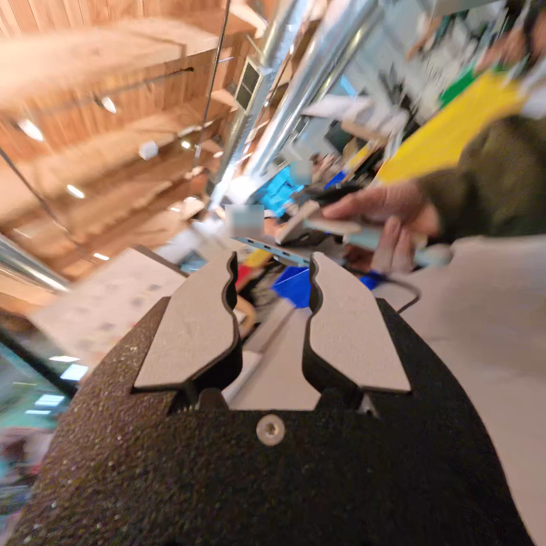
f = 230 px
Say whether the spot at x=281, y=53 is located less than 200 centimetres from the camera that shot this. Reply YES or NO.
NO.

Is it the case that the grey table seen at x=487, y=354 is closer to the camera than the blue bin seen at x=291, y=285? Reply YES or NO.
YES.

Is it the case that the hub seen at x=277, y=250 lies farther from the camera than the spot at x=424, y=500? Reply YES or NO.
YES.

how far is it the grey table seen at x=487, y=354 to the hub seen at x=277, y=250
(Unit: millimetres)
215 millimetres.

